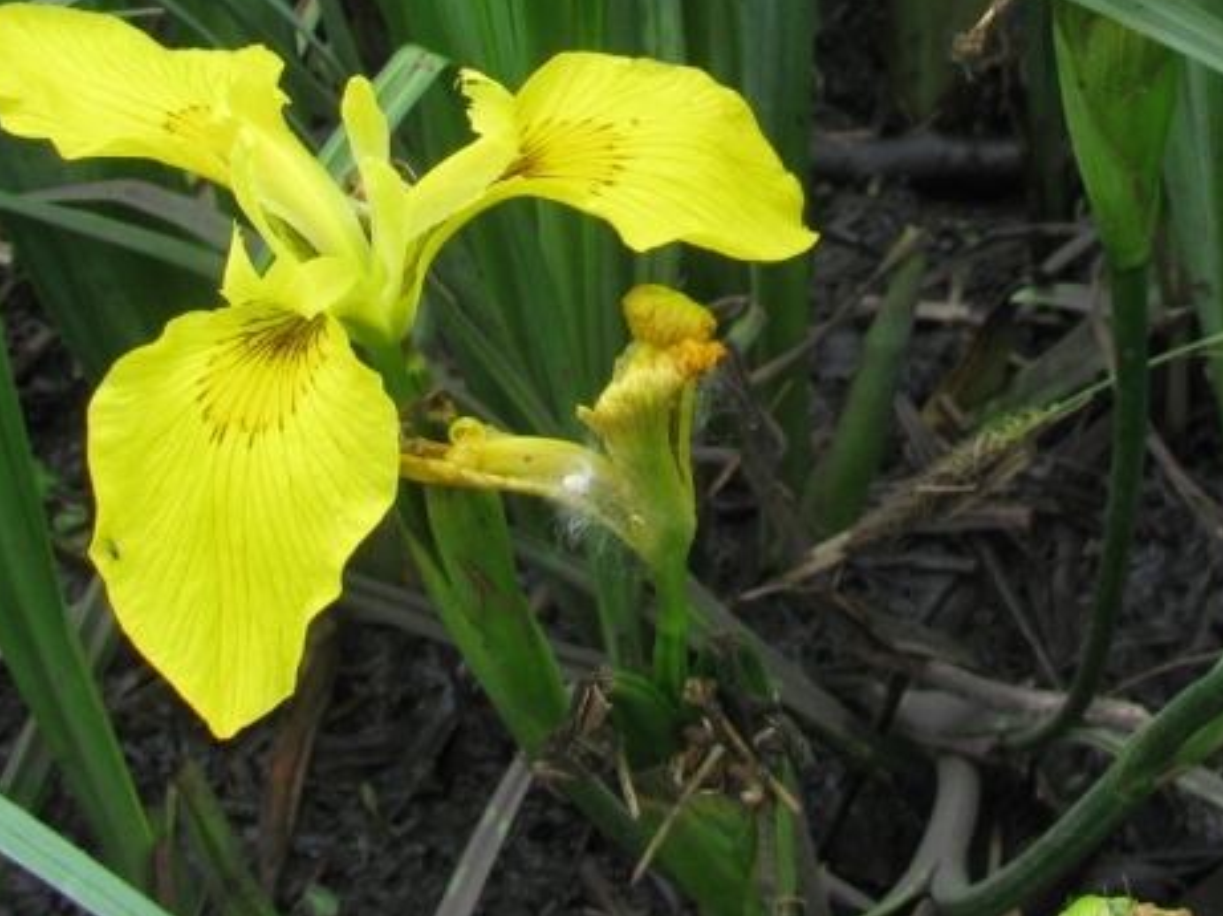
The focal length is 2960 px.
Tell me the width of the flower stem seen at <1115, 497> in the real world. Answer in millimetres. A rough figure will do.
=> Approximately 4 millimeters
Looking at the picture, what's the actual width of the green seed pod seen at <1115, 120> (millimetres)? A rough figure will do.
=> Approximately 13 millimeters
